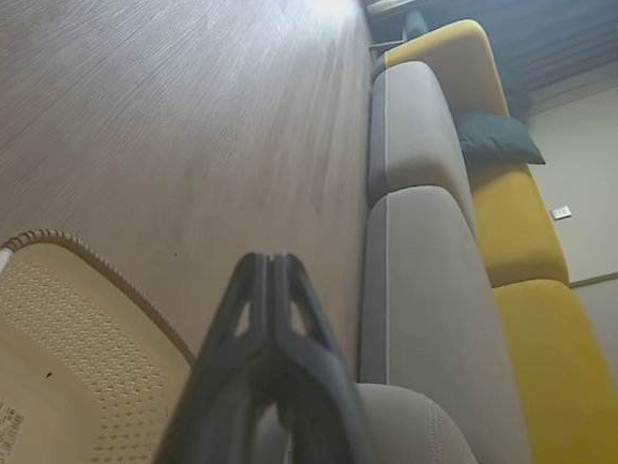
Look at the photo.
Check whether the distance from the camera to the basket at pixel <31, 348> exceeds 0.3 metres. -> Yes
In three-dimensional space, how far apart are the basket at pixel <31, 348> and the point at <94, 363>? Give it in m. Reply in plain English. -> Somewhere around 0.07 metres.
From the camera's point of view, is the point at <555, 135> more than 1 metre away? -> Yes
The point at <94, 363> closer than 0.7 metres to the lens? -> Yes
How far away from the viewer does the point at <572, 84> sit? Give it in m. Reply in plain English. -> It's 3.49 metres away.
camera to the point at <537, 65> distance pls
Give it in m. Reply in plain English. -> It's about 3.48 metres away.
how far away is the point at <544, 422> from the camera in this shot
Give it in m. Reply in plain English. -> 1.63 metres from the camera.
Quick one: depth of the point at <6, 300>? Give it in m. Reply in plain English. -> It's about 0.50 metres away.
